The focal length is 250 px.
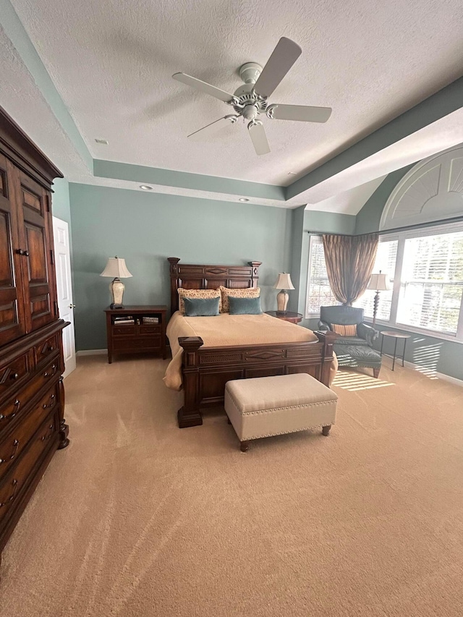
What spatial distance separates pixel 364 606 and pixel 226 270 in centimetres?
404

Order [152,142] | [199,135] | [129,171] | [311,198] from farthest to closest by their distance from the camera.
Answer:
[311,198] → [129,171] → [152,142] → [199,135]

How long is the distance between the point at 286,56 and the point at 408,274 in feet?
12.7

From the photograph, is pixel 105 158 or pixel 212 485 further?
pixel 105 158

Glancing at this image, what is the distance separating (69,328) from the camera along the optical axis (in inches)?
137

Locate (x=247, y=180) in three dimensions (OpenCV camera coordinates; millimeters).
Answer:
(260, -2141, 4160)

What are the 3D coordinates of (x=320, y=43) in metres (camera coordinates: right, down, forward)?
(0.59, -1.77, 1.66)

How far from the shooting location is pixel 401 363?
416 cm

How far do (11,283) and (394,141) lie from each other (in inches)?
131

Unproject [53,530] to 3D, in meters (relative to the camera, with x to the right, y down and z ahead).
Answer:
(-0.99, 1.24, 1.39)

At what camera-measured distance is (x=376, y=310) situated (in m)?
4.45

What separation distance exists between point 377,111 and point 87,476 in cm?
388

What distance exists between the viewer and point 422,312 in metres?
3.93

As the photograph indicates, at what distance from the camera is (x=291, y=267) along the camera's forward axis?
5031mm

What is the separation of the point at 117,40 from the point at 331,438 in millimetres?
3448

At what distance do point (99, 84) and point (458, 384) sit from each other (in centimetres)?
528

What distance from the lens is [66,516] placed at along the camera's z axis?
147cm

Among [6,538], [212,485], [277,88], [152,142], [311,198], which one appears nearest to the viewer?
[6,538]

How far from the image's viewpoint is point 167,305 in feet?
14.7

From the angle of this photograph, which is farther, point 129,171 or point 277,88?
point 129,171

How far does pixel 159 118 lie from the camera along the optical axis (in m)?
2.51

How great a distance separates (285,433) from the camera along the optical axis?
216cm
